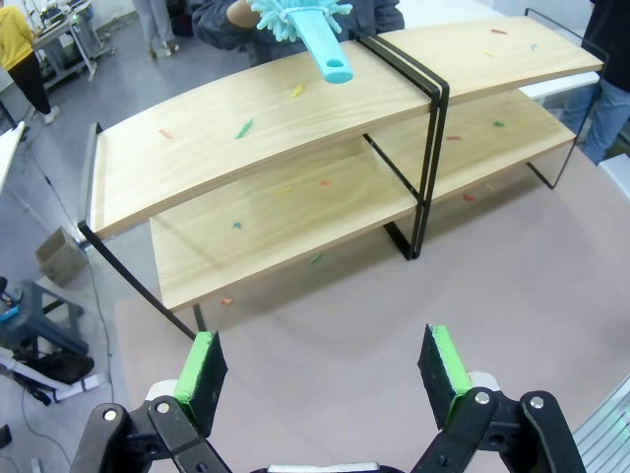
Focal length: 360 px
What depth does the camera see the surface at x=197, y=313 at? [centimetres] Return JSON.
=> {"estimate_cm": 62.5}
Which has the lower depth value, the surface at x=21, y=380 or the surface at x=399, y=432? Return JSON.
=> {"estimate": "surface at x=399, y=432"}
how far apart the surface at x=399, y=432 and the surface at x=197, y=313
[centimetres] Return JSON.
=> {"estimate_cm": 40.5}
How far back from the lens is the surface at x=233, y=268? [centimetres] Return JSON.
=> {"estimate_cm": 48.5}
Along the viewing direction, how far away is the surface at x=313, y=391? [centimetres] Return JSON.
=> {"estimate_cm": 53.1}
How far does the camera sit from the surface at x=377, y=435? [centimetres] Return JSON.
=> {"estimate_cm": 48.2}
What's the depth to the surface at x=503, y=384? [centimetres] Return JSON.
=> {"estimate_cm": 49.4}
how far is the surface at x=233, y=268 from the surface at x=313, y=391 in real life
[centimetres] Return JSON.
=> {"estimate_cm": 23.2}
